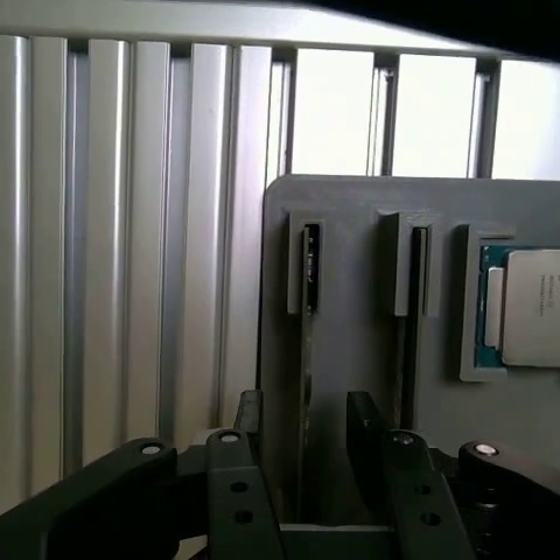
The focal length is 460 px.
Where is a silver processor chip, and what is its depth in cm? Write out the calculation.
Location: (555, 317)
Edges: (553, 366), (559, 250)
Span in pixels = √((559 − 553)² + (366 − 250)²) = 116 px
True span ≈ 4.2 cm
Depth = focal length × true span / span in pixels = 460 × 4.2 / 116 = 16.7 cm
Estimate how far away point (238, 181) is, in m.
0.18
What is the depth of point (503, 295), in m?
0.16
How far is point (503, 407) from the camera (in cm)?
18.1
